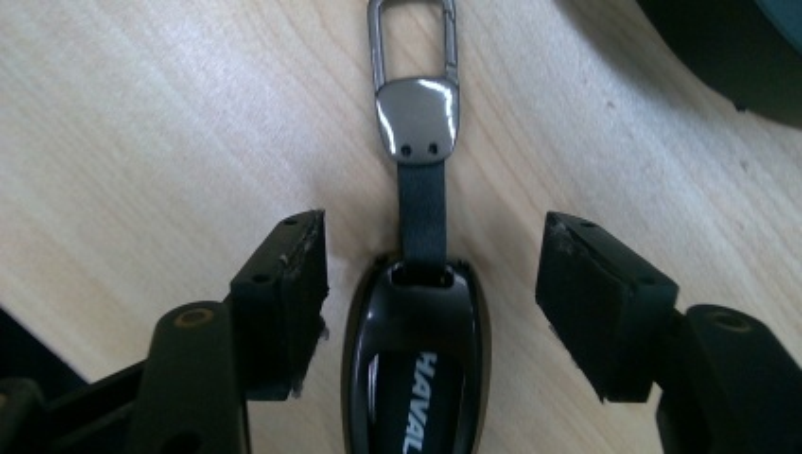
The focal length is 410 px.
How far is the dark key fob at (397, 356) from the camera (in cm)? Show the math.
True size ~ 3.8 cm
Endpoints: (345, 356), (488, 356)
Size in pixels = 488 - 345 = 143 px
Depth = focal length * true size / size in pixels = 410 * 3.8 / 143 = 10.9 cm
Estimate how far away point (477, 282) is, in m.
0.110
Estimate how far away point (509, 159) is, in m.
0.111
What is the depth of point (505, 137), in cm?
10.9
